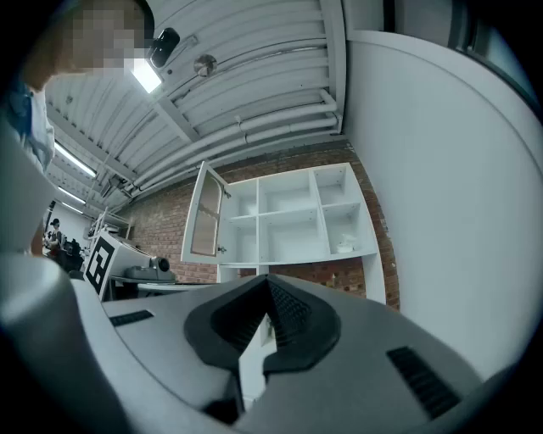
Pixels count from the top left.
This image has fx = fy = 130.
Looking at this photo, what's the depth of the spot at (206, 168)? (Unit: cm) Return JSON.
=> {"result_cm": 81.3}
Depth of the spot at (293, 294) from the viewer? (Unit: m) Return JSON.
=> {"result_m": 0.078}
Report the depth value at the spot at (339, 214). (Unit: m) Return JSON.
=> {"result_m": 0.891}
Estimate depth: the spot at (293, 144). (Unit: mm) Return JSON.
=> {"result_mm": 1456}
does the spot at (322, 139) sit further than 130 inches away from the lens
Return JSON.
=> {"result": false}
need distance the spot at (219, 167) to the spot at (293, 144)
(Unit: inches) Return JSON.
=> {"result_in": 41.1}
